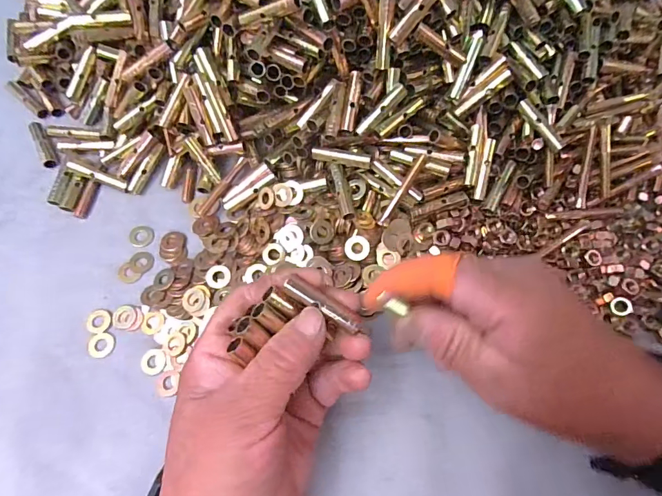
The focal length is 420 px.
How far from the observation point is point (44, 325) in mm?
294

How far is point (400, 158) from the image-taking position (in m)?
0.296

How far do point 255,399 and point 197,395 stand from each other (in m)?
0.029

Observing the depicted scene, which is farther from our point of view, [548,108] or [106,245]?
[106,245]

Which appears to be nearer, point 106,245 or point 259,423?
point 259,423

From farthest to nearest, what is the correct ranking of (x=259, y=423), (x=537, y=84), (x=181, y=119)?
(x=181, y=119) > (x=537, y=84) > (x=259, y=423)

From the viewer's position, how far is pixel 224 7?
0.971 ft

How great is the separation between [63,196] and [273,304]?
0.218 meters

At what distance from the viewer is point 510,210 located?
0.290 m

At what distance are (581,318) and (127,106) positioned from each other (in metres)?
0.340

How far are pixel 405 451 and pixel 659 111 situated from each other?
31.7 cm

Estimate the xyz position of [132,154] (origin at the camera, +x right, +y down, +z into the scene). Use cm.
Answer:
(-15.0, -7.1, 33.1)

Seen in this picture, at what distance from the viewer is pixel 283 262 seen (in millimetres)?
295

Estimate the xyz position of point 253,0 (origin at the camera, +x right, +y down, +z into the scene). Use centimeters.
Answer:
(-5.0, -16.2, 27.9)

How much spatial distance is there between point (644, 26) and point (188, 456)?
41.9cm

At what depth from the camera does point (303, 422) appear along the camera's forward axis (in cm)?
22.3

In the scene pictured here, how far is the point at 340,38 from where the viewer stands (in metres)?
0.278

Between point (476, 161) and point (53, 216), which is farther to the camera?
point (53, 216)

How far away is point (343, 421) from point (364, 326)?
0.088 m

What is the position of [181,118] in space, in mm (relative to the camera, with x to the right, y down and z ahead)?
(-111, -97, 322)

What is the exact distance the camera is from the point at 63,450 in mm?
262

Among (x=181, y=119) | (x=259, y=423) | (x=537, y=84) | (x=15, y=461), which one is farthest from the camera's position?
(x=181, y=119)

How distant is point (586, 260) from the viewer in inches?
10.96
